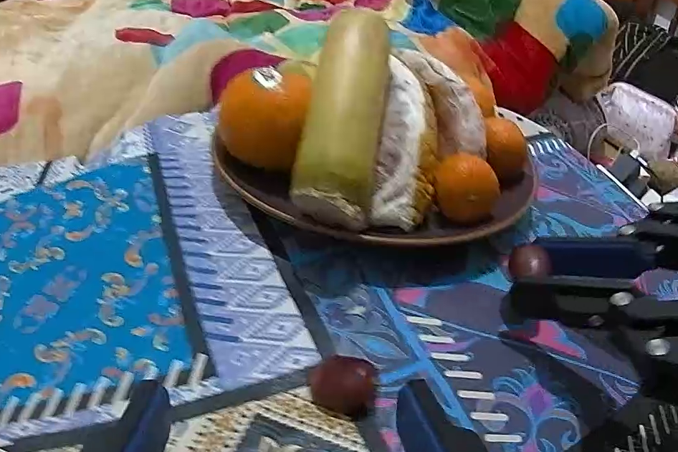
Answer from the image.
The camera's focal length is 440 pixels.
Hey, how wide's the small dark red fruit near <341, 384>? Use a full sentence.

The small dark red fruit near <341, 384> measures 24 millimeters across.

Compare the depth of the long green fruit near <333, 174> and the patchwork cloth near <18, 80>. Which is farther? Use a full sentence.

Given the long green fruit near <333, 174> and the patchwork cloth near <18, 80>, the farther one from the lens is the patchwork cloth.

Which has the larger depth value, the brown plate near <266, 190> or the small dark red fruit near <341, 384>? Use a full sentence.

Between the brown plate near <266, 190> and the small dark red fruit near <341, 384>, the greater distance from the camera belongs to the brown plate.

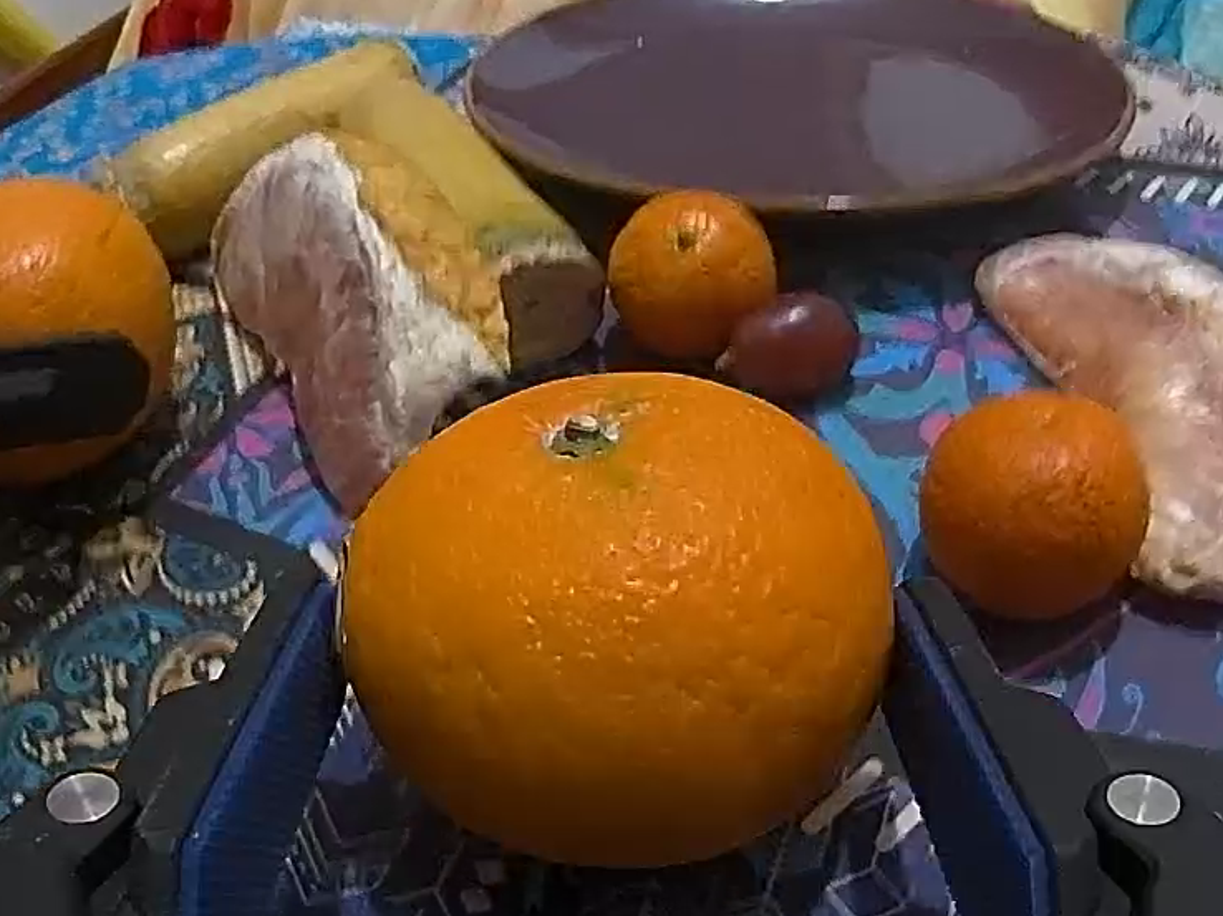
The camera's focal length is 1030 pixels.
Hey, how wide's the orange near <618, 597>? Use a full sentence.

The orange near <618, 597> measures 56 millimeters across.

Compare the depth of the round dark purple plate near <776, 88> and the orange near <618, 597>. Which is farther? Use a full sentence.

Given the round dark purple plate near <776, 88> and the orange near <618, 597>, the farther one from the lens is the round dark purple plate.

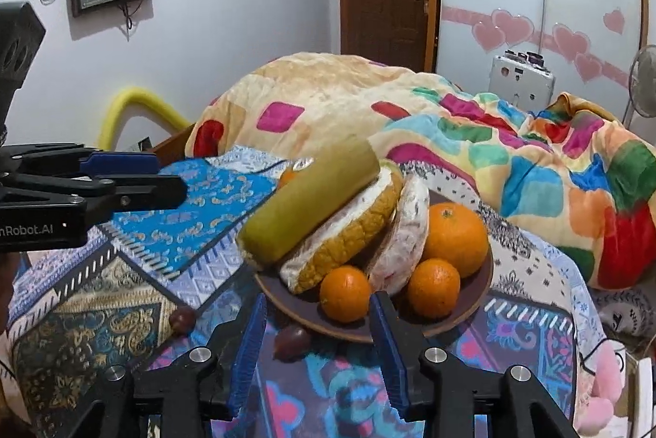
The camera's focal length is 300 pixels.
Hey, how wide's the long green fruit near <346, 167>? Use a full sentence.

The long green fruit near <346, 167> measures 35 millimeters across.

